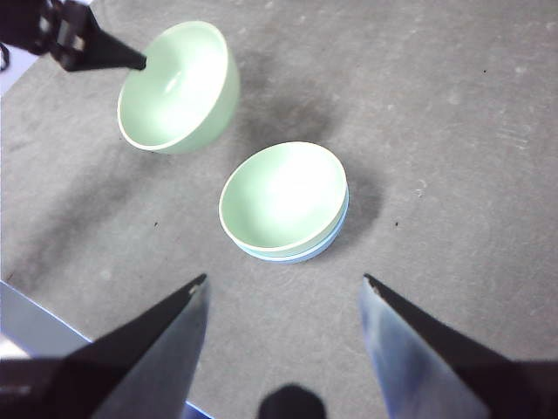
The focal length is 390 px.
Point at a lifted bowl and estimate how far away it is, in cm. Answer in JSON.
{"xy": [178, 87], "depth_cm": 46.3}
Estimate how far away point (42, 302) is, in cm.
49.4
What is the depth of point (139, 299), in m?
0.463
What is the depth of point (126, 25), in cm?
75.5
